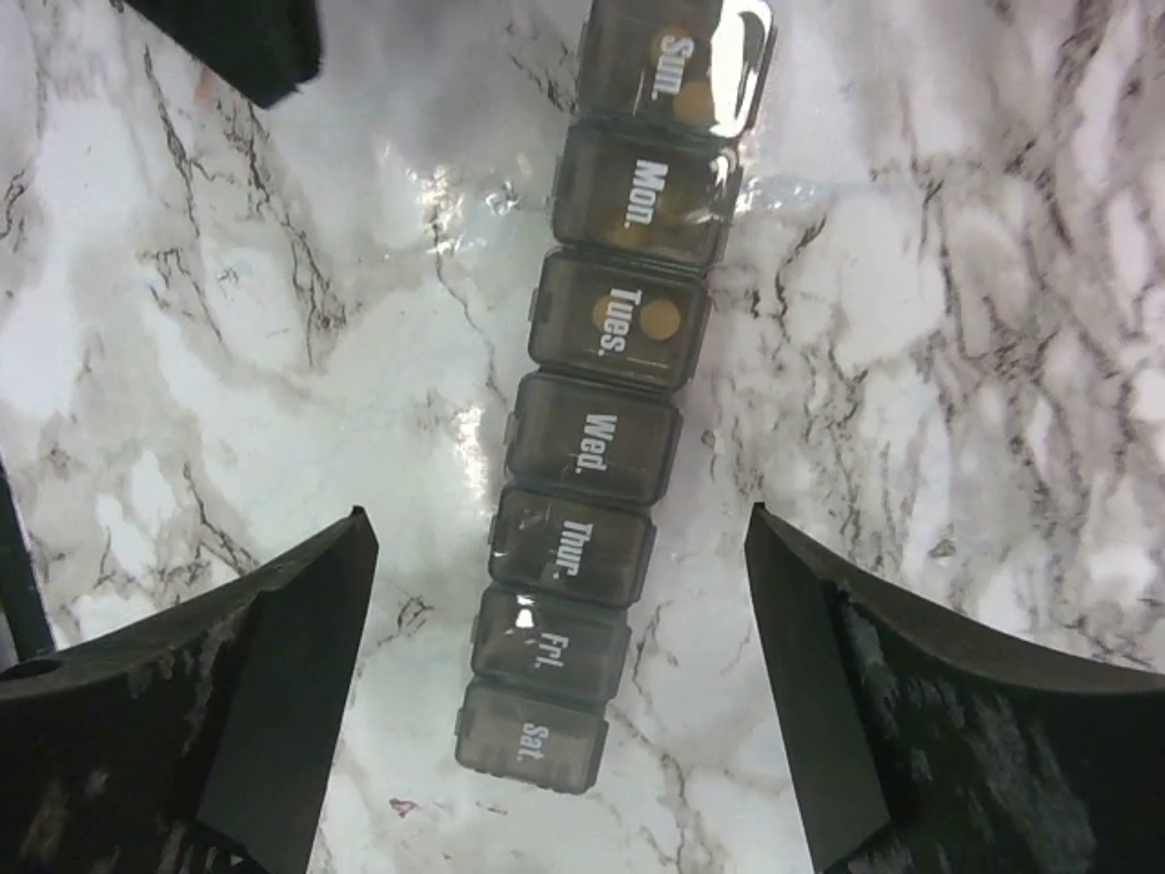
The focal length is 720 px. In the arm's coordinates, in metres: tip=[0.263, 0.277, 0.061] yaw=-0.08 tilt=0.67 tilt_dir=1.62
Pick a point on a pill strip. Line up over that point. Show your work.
Pill strip: pixel (587, 443)
Going straight down, the gripper lands at: (573, 499)
Gap right in the picture ≈ 0.004 m
Gap up in the picture ≈ 0.015 m
Picture right, in the arm's axes = (cos(yaw), sin(yaw)) = (cos(-0.08), sin(-0.08)) = (0.997, -0.080)
Picture up, in the arm's axes = (-sin(yaw), cos(yaw)) = (0.080, 0.997)
Move = gap right × picture right + gap up × picture up = 0.004 × (0.997, -0.080) + 0.015 × (0.080, 0.997) = (0.005, 0.015) m
Target = tip + move = (0.263, 0.277) + (0.005, 0.015) = (0.268, 0.292) m
Distance to move = √(0.005² + 0.015²) = 0.016 m
Lined up already (within 0.02 m)? 0.016 < 0.02, so yes
